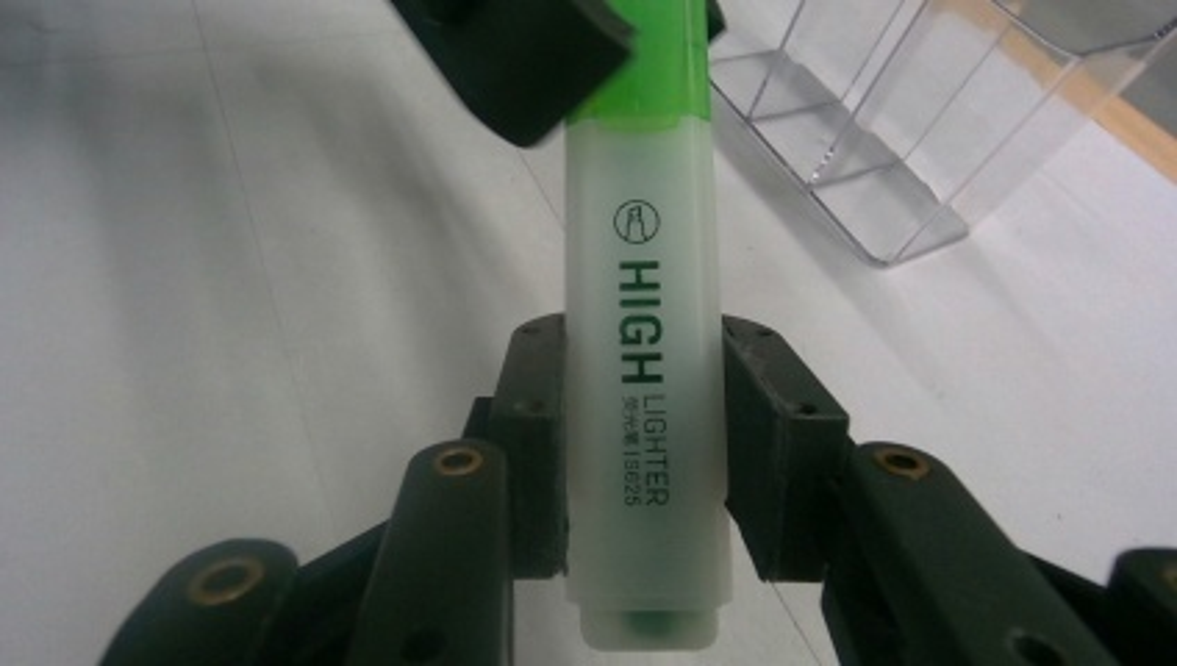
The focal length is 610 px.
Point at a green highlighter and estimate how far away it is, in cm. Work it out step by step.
Location: (642, 373)
Opposite edges: (568, 326), (720, 323)
Size in pixels = √((720 - 568)² + (326 - 323)²) = 152 px
Actual size ≈ 2.1 cm
Depth = focal length × actual size / size in pixels = 610 × 2.1 / 152 = 8.4 cm
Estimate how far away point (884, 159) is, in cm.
20.3
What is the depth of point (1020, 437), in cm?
19.1
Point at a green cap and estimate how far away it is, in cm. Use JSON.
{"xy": [656, 90], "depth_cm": 8.1}
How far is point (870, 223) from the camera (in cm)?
21.8
